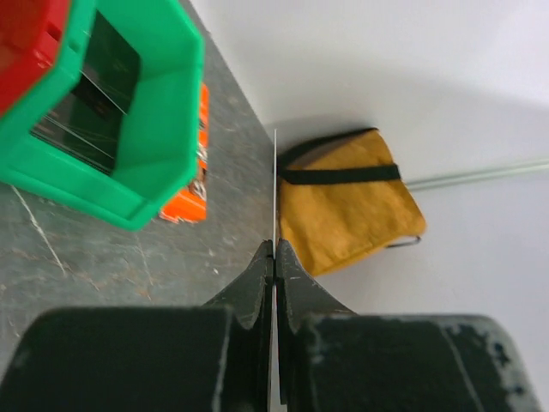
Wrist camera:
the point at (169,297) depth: 0.330m.
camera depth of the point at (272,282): 0.099m.
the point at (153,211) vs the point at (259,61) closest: The point at (153,211).
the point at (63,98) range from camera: 0.237m.
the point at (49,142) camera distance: 0.222m.
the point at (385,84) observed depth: 0.651m.
